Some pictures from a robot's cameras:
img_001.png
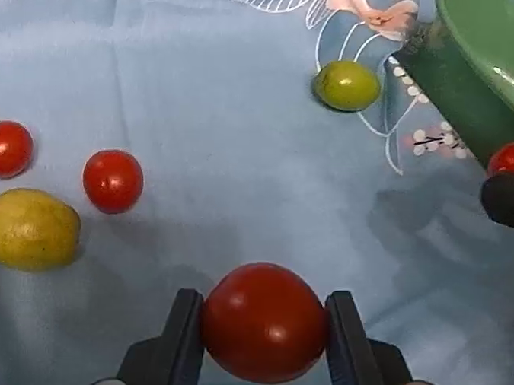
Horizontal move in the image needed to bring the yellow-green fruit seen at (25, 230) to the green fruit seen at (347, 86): right.
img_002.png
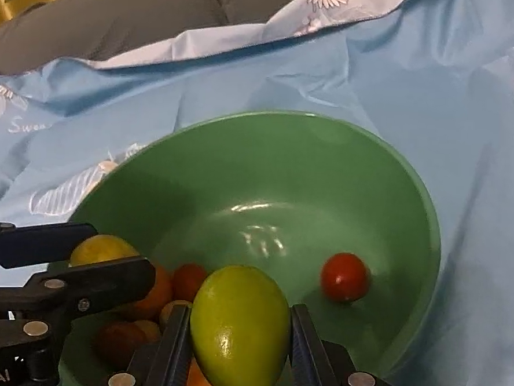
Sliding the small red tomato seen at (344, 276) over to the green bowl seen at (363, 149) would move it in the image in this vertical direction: up.
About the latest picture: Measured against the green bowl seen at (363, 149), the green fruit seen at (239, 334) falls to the left in the image.
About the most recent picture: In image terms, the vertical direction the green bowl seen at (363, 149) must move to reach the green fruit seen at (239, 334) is down.
